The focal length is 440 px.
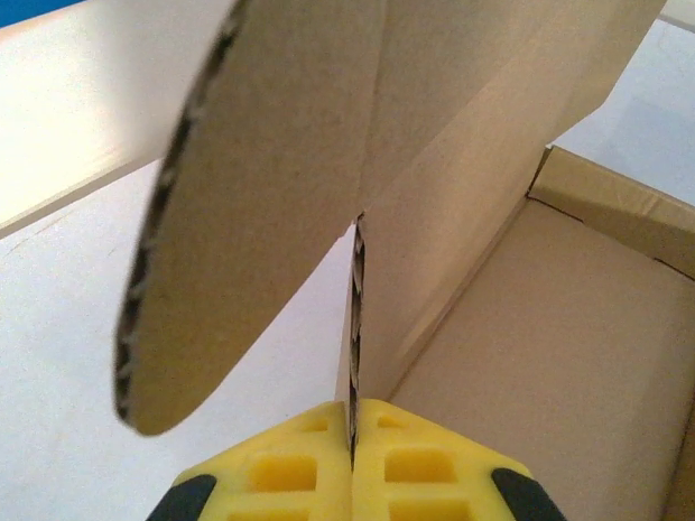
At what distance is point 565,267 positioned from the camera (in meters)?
0.324

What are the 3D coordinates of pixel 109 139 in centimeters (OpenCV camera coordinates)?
(-19.5, -9.9, 35.8)

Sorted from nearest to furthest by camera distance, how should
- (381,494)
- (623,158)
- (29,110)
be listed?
(381,494), (29,110), (623,158)

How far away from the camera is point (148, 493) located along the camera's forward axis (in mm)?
237

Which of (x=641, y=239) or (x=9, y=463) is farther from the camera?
(x=641, y=239)

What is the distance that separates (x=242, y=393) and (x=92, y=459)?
88 mm

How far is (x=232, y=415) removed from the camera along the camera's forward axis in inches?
10.33

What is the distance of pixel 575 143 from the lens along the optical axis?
0.416 m

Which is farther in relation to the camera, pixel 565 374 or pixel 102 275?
pixel 102 275

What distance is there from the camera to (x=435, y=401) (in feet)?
0.863

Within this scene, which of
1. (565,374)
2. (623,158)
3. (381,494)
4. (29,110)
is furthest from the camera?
(623,158)

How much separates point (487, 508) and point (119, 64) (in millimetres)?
379

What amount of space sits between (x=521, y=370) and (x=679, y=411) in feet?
0.319

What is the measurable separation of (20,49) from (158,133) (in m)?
0.119

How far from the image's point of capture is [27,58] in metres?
0.285

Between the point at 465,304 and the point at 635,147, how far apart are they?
0.868 ft

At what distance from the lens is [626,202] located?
0.320 metres

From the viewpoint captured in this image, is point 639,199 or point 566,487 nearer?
point 566,487

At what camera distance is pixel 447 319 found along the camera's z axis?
0.966 ft

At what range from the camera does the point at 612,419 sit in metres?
0.262

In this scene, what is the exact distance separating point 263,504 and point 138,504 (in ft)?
0.735

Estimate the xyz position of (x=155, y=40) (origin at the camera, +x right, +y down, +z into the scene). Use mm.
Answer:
(-149, -170, 339)

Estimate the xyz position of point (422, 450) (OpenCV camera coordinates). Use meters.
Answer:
(0.012, 0.031, 0.071)
